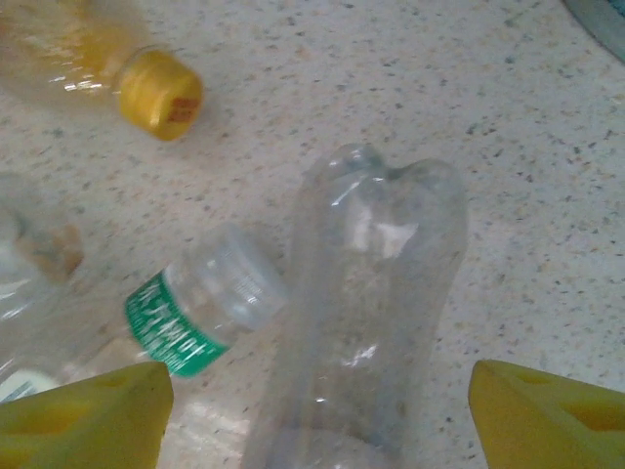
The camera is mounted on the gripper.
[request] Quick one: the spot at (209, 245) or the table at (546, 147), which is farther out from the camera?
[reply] the table at (546, 147)
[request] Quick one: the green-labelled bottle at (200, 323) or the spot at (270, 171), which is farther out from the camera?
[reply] the spot at (270, 171)
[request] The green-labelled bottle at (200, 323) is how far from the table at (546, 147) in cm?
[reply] about 16.5 cm
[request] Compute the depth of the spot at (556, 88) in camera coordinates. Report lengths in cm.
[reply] about 17.2 cm
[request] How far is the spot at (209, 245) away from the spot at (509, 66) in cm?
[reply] about 15.5 cm
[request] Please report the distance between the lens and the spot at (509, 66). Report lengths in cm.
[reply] about 17.3 cm
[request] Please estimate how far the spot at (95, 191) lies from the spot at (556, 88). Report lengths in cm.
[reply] about 21.9 cm
